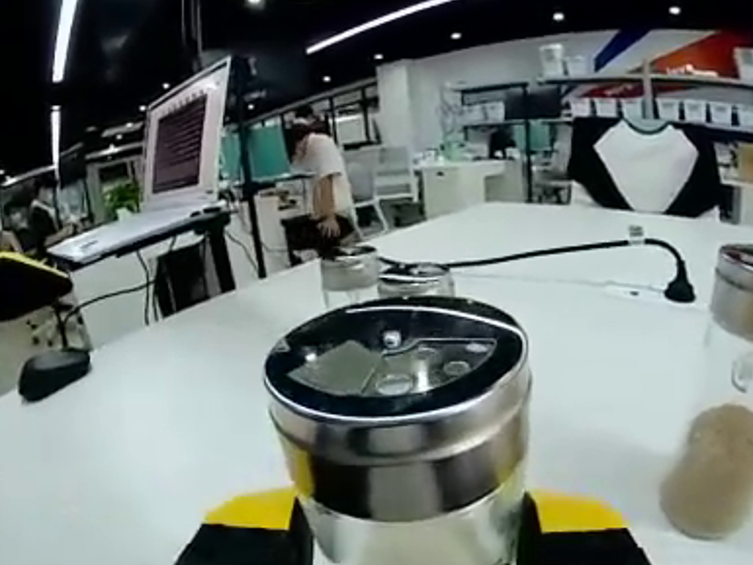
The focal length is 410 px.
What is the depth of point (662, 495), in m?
0.16
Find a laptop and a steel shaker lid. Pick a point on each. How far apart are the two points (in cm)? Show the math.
Laptop: at (186, 118), depth: about 59.1 cm
Steel shaker lid: at (421, 356), depth: about 7.6 cm
Difference in the image plane: about 53.0 cm
Depth difference = 59.1 - 7.6 = 51.5 cm
Straight-line distance = sqrt(difference in the image plane^2 + depth difference^2) = sqrt(53.0^2 + 51.5^2) = 73.9 cm
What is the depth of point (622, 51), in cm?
393.0
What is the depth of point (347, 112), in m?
5.64
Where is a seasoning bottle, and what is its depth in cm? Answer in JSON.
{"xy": [716, 456], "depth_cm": 12.3}
